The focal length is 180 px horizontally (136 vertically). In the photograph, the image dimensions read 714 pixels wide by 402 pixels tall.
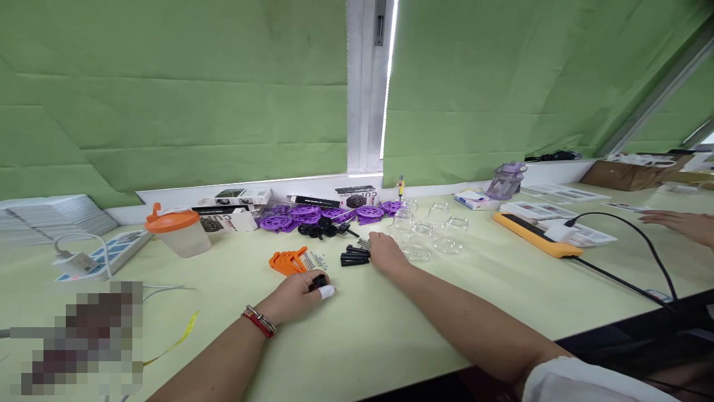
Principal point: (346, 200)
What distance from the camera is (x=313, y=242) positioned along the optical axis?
1.606 ft

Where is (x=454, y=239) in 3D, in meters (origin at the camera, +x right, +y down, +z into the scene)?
(0.288, 0.137, 0.474)

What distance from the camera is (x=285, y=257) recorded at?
1.372 ft

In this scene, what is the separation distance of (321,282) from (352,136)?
2.049 ft

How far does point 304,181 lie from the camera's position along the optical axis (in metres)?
0.626

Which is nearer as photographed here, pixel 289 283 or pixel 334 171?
pixel 289 283

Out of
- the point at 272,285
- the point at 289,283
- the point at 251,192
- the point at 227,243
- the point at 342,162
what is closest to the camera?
the point at 289,283

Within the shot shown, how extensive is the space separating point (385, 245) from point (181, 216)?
46.6 centimetres

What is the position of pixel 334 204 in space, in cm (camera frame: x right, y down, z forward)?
(-4.4, 1.8, 62.6)

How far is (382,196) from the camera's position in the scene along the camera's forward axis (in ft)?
2.420

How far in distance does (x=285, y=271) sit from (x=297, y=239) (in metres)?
0.132

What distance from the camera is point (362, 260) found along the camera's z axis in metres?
0.414

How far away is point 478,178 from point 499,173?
0.076m

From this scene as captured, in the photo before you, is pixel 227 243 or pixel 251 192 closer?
pixel 227 243

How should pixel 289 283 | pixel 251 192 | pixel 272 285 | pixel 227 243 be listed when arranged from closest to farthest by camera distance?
pixel 289 283 → pixel 272 285 → pixel 227 243 → pixel 251 192

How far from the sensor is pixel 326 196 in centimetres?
67.5

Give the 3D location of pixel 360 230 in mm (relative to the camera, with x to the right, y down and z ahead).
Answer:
(42, 119, 547)

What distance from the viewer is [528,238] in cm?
47.5

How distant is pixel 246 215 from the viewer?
20.37 inches

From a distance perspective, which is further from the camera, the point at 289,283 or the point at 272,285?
the point at 272,285

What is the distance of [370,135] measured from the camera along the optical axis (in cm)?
67.2

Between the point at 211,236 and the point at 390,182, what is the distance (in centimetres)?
65.6

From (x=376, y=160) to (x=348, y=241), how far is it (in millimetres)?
463
